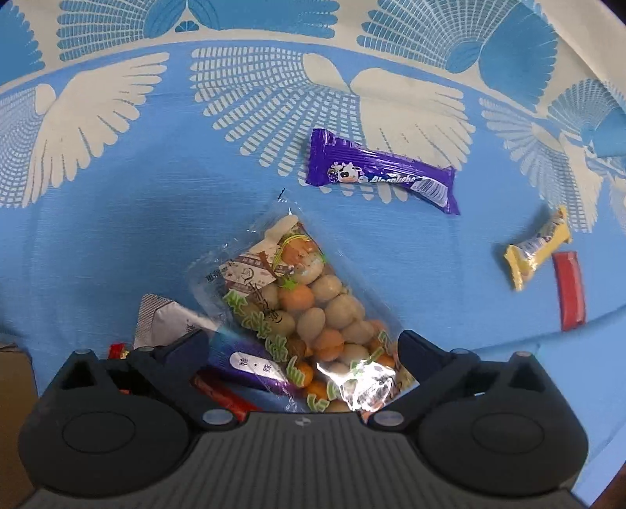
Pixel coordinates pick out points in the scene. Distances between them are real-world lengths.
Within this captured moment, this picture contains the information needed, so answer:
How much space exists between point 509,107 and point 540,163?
0.082 metres

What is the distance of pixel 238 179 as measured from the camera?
17.8cm

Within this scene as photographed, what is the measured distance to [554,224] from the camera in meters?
0.195

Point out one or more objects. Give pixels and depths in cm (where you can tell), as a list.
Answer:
- blue patterned cloth (117, 235): 15.7 cm
- flat red packet (569, 289)
- cardboard box (12, 376)
- purple bar (379, 175): 17.7 cm
- red wrapper (223, 395): 13.9 cm
- yellow bar (536, 250): 18.7 cm

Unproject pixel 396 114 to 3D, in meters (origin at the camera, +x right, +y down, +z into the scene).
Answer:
(0.076, -0.123, 0.214)

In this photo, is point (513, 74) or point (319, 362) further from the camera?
point (513, 74)

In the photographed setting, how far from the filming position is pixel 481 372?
0.078 metres

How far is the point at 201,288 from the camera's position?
157 mm

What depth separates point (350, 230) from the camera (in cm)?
18.0

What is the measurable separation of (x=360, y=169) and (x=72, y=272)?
0.201m

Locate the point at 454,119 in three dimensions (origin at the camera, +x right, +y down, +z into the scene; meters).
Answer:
(0.142, -0.135, 0.228)

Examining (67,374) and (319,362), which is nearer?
(67,374)

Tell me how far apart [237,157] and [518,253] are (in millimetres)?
226

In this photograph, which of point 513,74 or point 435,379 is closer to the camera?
point 435,379

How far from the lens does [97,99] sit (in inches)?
7.05

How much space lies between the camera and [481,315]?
17.9 centimetres

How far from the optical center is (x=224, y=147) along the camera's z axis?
183mm

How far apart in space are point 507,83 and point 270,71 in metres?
0.281
